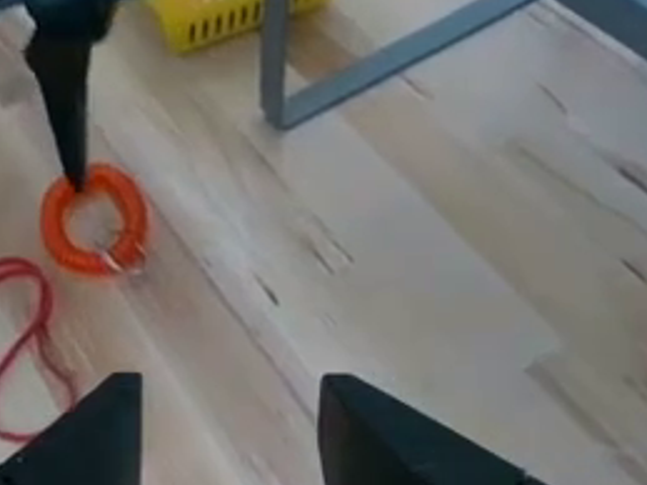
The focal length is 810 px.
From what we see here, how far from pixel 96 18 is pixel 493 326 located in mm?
186

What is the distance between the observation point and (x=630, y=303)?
0.34 m

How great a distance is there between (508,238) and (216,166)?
0.413 ft

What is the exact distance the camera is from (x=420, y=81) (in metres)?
0.40

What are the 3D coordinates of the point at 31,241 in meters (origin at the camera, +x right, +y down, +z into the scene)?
(-0.124, -0.001, 0.329)

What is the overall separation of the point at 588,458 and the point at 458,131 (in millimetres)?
154

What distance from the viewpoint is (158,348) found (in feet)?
1.00

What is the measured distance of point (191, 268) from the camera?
0.33 meters

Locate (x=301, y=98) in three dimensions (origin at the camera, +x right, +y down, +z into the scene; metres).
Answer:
(-0.012, -0.067, 0.386)

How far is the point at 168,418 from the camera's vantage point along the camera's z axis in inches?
11.38

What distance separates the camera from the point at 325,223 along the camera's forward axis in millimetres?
348

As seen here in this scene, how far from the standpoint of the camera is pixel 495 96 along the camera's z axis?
1.310 ft

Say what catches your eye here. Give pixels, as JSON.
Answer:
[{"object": "ring", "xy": [96, 221]}]

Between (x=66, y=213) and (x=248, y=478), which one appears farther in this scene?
(x=66, y=213)

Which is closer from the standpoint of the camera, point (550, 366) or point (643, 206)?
point (550, 366)

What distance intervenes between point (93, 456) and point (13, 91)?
0.35m

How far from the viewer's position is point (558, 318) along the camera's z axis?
1.085ft

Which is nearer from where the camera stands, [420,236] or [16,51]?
[420,236]
